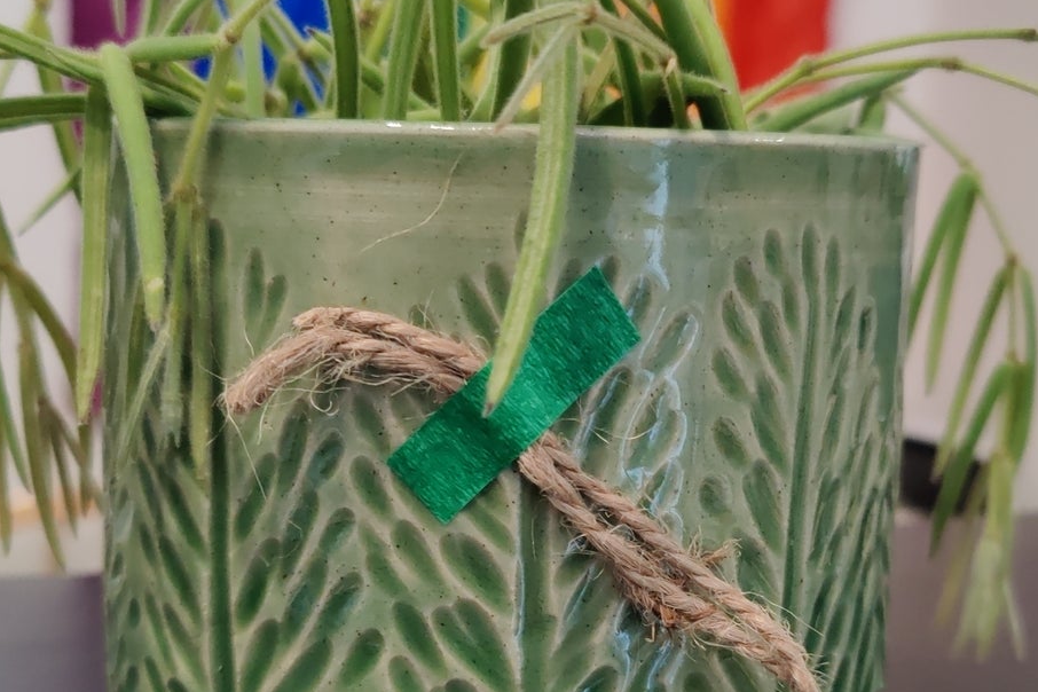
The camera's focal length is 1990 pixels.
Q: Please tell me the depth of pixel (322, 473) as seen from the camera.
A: Approximately 31.3 cm.
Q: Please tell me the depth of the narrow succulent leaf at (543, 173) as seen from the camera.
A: Approximately 27.3 cm.
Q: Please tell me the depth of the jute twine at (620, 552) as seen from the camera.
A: Approximately 30.8 cm.
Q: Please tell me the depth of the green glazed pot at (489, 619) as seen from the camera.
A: Approximately 31.2 cm.
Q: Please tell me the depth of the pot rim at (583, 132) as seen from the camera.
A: Approximately 29.7 cm.
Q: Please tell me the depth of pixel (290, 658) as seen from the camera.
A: Approximately 32.2 cm.
